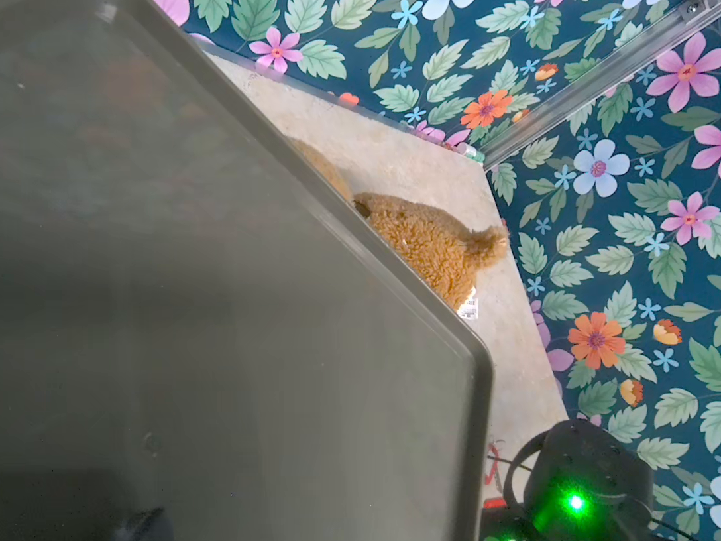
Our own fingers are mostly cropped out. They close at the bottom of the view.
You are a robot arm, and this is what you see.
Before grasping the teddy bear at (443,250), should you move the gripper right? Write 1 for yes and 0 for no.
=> 1
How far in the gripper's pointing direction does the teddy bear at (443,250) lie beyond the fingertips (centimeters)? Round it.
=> 28 centimeters
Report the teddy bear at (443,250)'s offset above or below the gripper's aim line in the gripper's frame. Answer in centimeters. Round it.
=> down 6 centimeters
